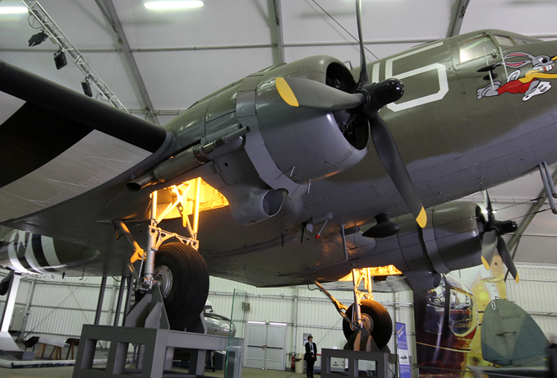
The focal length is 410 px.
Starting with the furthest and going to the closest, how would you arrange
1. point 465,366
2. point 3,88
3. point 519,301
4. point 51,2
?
point 519,301, point 465,366, point 51,2, point 3,88

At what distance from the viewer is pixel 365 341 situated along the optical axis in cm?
930

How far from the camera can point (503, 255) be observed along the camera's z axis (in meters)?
8.84

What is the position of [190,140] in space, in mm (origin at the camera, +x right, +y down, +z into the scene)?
(-1224, -664, 5562)

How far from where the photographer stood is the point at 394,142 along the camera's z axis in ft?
17.6

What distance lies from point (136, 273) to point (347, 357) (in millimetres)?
5159

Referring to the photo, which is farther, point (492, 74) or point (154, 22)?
point (154, 22)

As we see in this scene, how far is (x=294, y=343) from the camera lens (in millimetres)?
26414

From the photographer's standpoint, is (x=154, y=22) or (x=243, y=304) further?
(x=154, y=22)

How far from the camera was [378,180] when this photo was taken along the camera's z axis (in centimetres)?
617

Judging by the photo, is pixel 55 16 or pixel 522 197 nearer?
pixel 55 16

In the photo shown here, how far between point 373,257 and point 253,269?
3051 mm

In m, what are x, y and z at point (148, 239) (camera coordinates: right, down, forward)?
(-1.71, 0.66, 5.26)

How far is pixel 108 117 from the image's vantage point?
16.9 ft

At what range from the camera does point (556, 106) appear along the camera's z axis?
5.12 metres

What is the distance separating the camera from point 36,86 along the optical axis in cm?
475

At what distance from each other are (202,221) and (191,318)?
2.43 meters

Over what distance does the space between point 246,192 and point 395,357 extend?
18.7 ft

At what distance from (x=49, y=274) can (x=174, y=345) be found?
1243 centimetres

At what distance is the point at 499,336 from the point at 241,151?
15574mm

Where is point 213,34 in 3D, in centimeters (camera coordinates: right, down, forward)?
(-277, -653, 1699)

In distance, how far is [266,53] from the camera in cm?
1746

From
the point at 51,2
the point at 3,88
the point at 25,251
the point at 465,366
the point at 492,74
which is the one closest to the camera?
the point at 3,88
